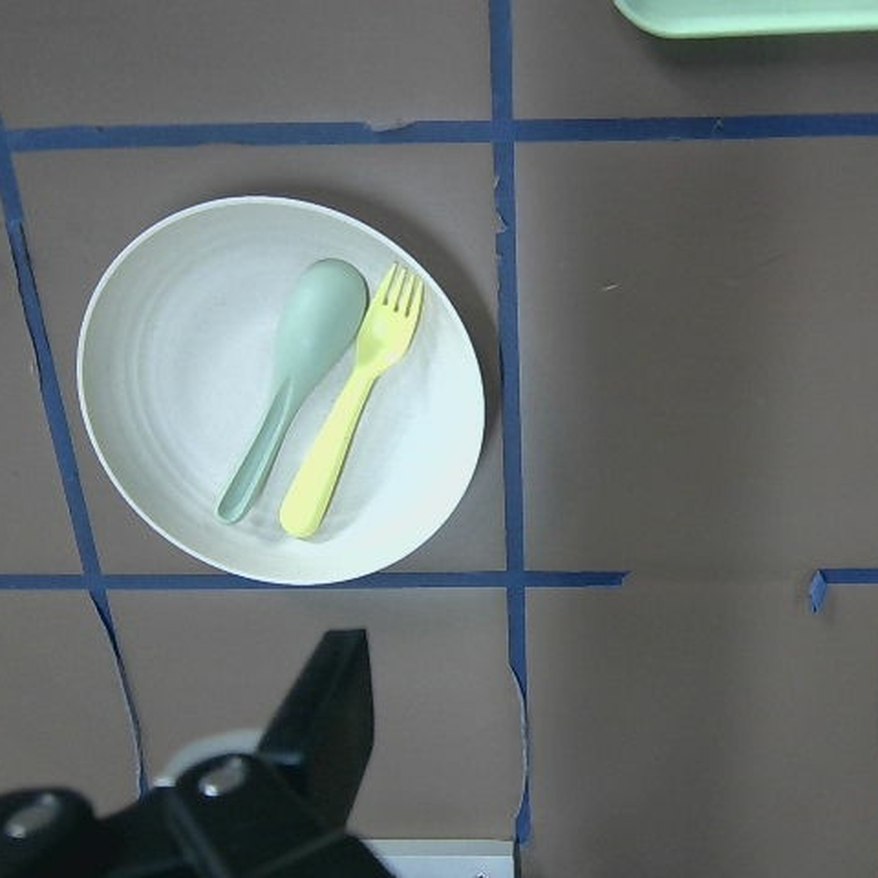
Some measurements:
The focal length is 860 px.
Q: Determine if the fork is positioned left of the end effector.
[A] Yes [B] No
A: A
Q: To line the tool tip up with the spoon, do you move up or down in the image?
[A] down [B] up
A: B
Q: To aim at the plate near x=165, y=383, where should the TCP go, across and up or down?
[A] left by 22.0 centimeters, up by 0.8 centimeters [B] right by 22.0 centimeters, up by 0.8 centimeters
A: A
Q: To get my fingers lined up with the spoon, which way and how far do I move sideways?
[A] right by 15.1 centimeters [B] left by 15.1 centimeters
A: B
